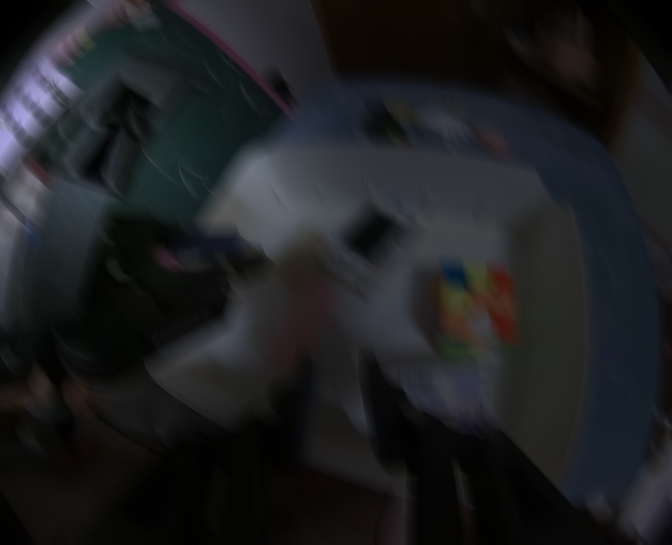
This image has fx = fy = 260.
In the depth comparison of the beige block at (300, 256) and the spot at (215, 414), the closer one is the spot at (215, 414).
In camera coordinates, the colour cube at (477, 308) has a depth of 15.5 cm.
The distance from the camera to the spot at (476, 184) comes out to 19.2 cm.
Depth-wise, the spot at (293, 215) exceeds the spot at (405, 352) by 8.3 cm.
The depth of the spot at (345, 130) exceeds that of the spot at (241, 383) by 11.7 cm.
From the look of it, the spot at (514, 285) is 20.3 cm from the camera.
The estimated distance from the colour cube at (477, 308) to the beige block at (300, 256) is 15.0 cm.
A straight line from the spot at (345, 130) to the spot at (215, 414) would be 39.6 cm long.
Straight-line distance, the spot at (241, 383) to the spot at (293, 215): 19.3 cm.
